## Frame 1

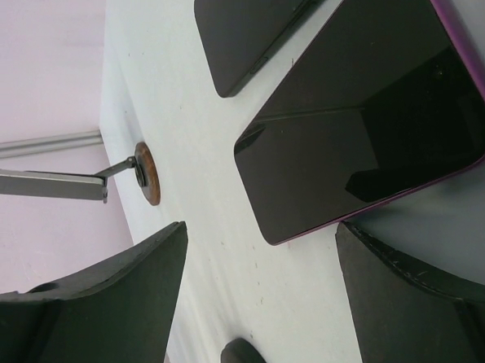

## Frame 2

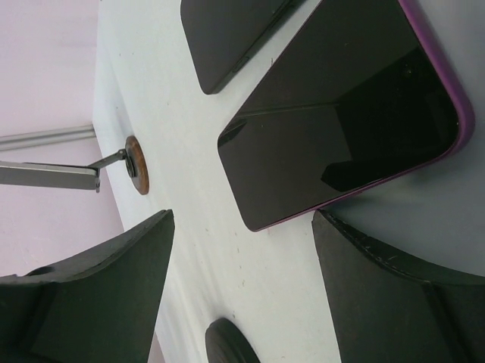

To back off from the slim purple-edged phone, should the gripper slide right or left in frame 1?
left
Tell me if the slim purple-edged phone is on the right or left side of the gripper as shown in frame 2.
right
